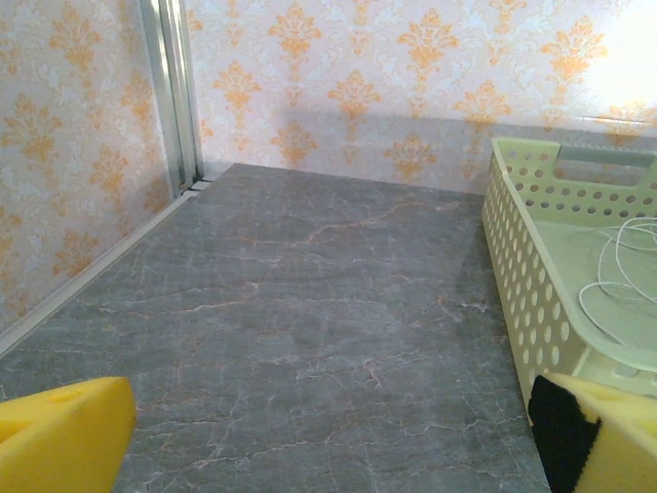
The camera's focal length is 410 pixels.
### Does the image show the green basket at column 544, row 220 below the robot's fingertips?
no

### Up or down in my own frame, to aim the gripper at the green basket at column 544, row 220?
down

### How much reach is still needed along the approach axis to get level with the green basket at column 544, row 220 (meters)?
0.318

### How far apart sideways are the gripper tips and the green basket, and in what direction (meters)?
0.221 to the right

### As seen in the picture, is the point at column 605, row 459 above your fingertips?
no

